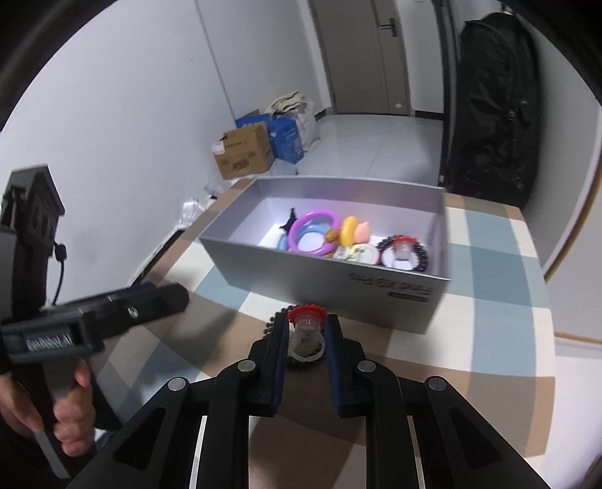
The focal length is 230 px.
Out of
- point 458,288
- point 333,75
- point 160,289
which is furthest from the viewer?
point 333,75

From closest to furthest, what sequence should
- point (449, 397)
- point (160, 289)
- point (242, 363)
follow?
point (449, 397)
point (242, 363)
point (160, 289)

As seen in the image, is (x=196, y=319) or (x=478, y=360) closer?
(x=478, y=360)

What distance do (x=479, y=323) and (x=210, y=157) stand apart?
1303 mm

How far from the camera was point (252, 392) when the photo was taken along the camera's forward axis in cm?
6.9

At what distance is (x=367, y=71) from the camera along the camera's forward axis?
5.442 ft

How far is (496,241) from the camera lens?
0.595ft

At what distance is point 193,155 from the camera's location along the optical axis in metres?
0.98

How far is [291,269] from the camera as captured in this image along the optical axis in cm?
15.0

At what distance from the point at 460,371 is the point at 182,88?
1338 millimetres

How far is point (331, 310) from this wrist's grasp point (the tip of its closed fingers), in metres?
0.04

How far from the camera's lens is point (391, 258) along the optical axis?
0.20 m

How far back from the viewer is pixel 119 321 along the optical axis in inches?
3.22

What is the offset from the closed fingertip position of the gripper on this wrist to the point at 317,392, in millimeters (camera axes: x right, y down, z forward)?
(6, 50, 6)

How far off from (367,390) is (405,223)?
16.3cm

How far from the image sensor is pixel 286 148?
124.2 cm

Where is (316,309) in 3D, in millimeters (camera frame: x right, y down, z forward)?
(5, 26, 125)

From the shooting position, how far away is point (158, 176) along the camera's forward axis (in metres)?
0.85

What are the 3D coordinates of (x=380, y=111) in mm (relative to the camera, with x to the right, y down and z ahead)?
(761, -1555, 1953)

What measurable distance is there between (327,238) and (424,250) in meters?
0.09

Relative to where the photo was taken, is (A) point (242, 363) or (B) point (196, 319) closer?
(A) point (242, 363)

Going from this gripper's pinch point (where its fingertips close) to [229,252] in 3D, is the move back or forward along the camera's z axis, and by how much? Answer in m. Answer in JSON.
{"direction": "forward", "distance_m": 0.039}

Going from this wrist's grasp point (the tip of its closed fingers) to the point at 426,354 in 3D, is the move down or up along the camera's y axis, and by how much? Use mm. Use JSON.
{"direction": "down", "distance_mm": 28}

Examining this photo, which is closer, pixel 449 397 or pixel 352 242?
pixel 449 397

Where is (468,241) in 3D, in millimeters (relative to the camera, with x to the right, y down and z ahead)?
(162, -20, 192)

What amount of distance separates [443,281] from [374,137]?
173.9cm

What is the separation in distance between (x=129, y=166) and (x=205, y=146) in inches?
17.66
